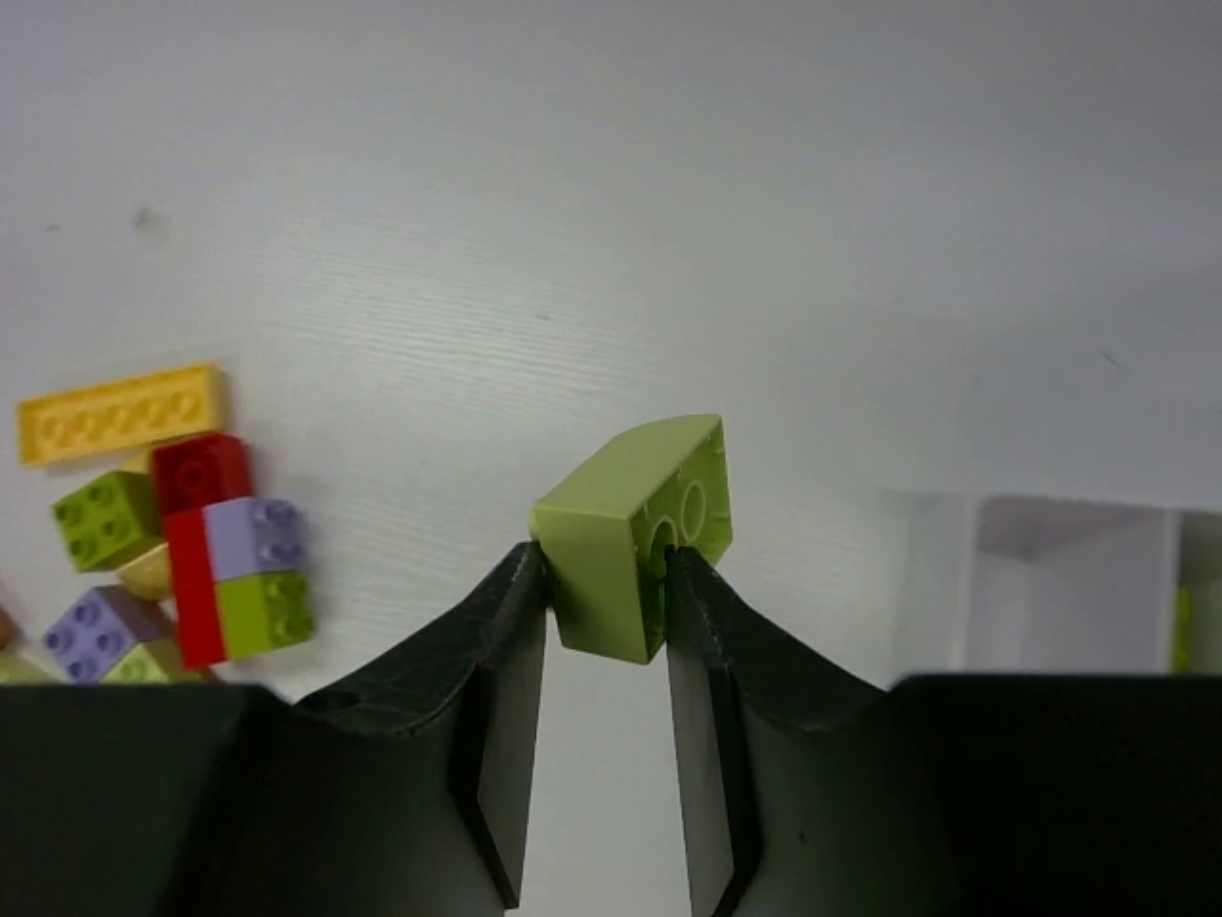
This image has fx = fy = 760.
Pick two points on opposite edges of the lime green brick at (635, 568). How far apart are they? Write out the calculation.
Physical size ≈ 5.0 cm
Endpoints: (621, 434), (646, 664)
Apparent size = √((646 − 621)² + (664 − 434)²) = 231 px
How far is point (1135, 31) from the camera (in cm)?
31.2
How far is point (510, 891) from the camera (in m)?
0.096
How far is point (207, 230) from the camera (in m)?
0.353
